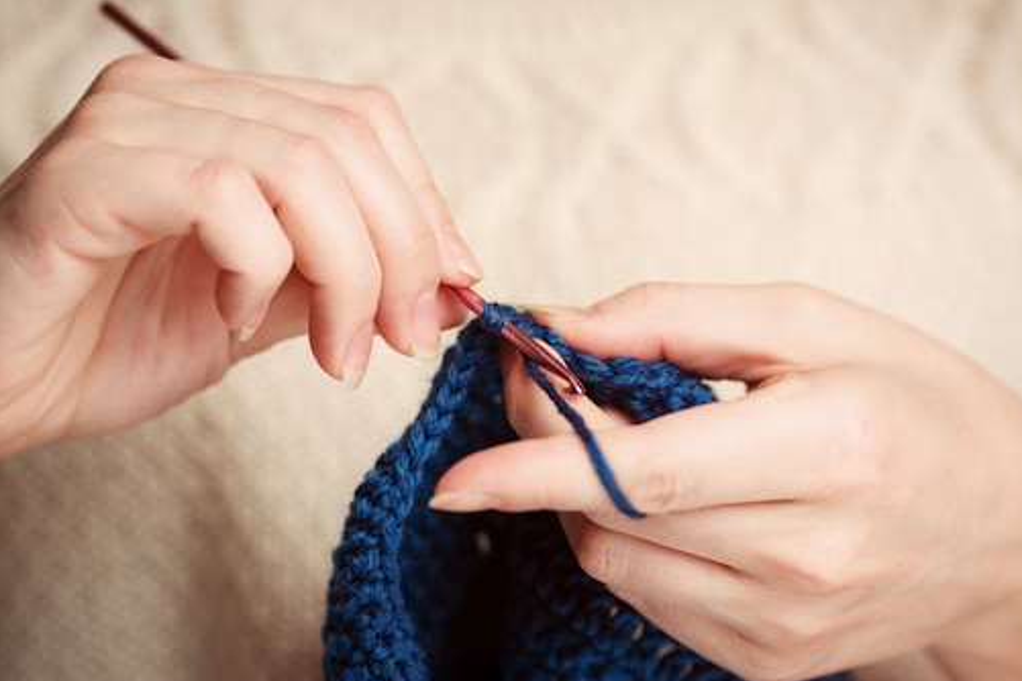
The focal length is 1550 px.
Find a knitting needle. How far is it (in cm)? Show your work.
Location: (464, 294)
Edges: (100, 5), (582, 392)
Span in pixels = √((582 − 100)² + (392 − 5)²) = 618 px
Physical span ≈ 13.5 cm
Distance = focal length × physical span / span in pixels = 1550 × 13.5 / 618 = 33.9 cm
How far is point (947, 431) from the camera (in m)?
0.356
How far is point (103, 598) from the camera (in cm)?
45.3
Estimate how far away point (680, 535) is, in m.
0.336
